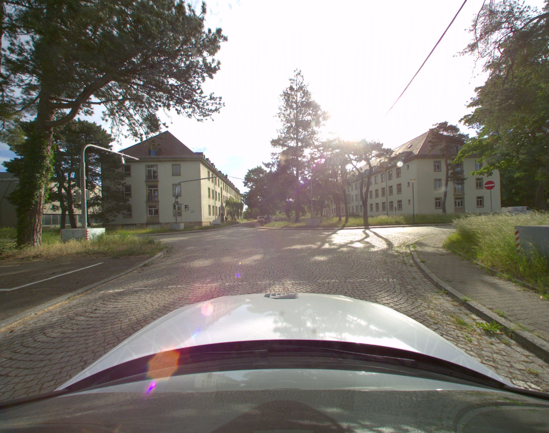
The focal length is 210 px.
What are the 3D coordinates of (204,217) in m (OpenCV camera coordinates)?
(-13.52, 0.47, 37.79)

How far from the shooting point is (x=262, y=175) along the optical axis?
152 ft

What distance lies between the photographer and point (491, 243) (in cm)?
511

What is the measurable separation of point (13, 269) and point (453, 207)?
52793 millimetres

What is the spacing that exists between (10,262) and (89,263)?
3043 millimetres

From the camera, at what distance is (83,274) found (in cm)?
580

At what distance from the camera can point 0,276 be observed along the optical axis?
565cm

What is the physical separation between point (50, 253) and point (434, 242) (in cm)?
1709

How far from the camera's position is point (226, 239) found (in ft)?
48.3

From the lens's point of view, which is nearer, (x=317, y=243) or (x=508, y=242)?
(x=508, y=242)

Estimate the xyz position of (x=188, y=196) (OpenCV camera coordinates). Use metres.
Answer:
(-15.72, -3.31, 35.92)

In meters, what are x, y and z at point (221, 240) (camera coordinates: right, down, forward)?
(-3.89, 1.70, 14.17)

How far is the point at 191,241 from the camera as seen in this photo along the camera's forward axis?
13746 millimetres

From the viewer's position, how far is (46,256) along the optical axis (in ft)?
26.7

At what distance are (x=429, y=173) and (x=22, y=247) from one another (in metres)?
50.5

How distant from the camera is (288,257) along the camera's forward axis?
747 cm

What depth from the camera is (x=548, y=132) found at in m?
4.56

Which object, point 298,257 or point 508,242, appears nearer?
point 508,242

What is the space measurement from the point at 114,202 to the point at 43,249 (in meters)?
31.4

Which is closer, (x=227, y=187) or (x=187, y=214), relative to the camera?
(x=187, y=214)

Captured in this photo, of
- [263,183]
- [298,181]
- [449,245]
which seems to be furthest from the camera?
[263,183]

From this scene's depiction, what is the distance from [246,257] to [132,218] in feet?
120

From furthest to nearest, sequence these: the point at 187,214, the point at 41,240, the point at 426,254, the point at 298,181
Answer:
the point at 187,214, the point at 298,181, the point at 41,240, the point at 426,254
